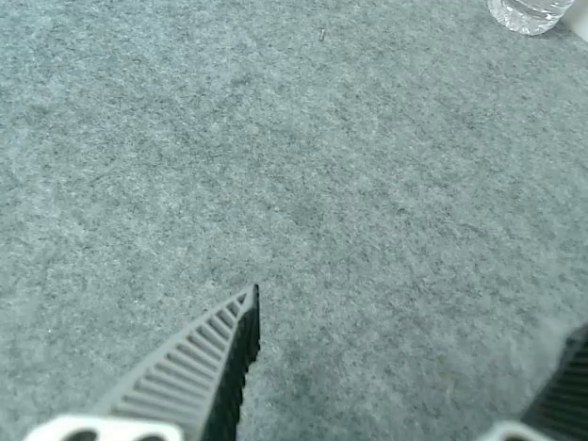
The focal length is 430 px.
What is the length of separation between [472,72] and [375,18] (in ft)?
0.194

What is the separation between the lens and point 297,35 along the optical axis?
0.685 feet

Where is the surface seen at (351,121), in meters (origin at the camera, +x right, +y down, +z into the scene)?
(0.026, -0.045, 0.195)

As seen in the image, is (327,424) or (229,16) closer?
(327,424)

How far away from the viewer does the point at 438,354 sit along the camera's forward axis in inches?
6.26

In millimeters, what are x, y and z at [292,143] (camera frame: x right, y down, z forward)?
(-1, -33, 183)

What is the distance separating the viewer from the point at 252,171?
0.567ft

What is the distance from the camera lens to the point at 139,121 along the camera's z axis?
17.0 centimetres

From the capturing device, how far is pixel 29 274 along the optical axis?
139 millimetres

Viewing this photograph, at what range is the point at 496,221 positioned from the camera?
0.623 ft

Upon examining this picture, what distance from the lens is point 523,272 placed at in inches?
7.23

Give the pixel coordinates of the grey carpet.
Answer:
(275, 137)

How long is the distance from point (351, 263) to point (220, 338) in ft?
0.252

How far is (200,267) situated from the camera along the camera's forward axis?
5.99 inches

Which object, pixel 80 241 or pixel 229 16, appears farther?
pixel 229 16

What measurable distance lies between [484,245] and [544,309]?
0.114 feet

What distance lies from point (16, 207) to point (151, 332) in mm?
64
